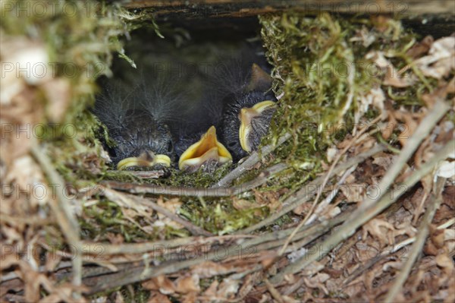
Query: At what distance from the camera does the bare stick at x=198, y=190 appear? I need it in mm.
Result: 178 millimetres
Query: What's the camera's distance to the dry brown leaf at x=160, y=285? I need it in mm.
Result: 161 millimetres
